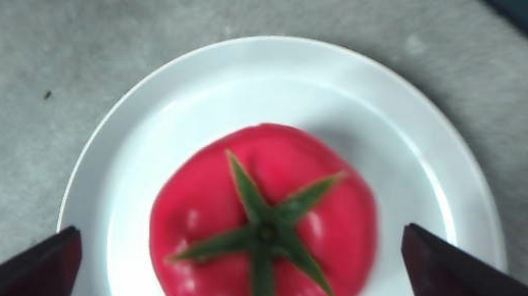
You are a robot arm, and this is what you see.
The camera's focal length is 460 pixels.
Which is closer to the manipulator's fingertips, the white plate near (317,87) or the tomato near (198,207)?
tomato

